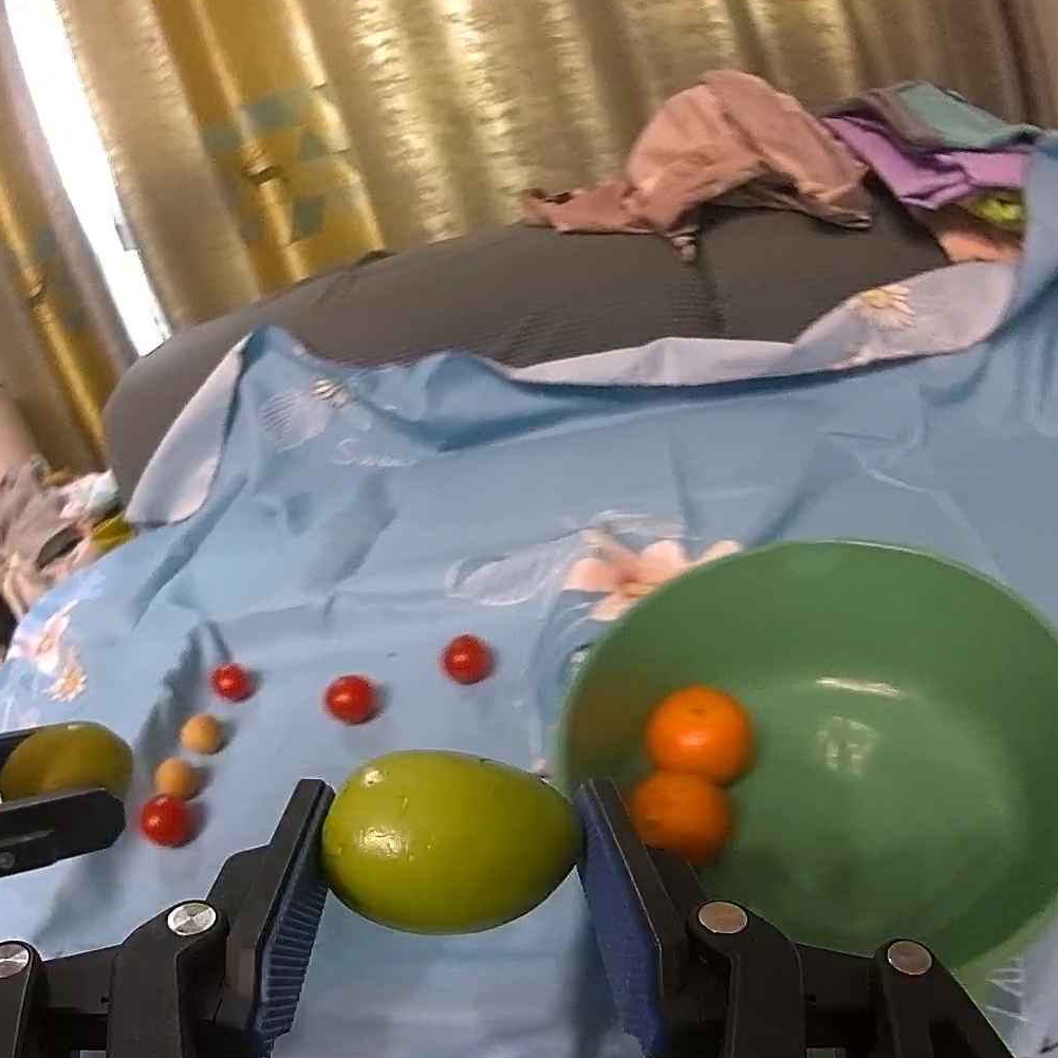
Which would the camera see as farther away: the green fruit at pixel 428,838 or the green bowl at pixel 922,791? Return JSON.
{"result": "green bowl"}
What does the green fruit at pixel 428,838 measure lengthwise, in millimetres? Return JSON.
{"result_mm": 43}
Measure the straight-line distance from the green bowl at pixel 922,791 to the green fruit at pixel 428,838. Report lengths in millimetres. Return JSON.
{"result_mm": 239}
